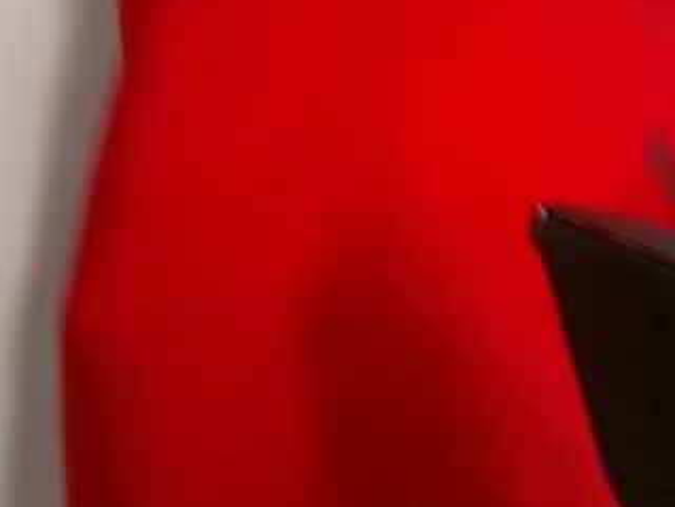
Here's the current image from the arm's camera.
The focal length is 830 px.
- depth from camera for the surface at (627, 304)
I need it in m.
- around 0.087 meters
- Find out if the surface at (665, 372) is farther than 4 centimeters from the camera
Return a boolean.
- true
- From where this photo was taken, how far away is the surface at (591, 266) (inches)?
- around 3.7 inches
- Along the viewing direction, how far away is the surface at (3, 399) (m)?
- around 0.106 meters
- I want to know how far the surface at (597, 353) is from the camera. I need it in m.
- around 0.093 meters
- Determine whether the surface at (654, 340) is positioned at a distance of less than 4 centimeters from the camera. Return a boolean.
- false
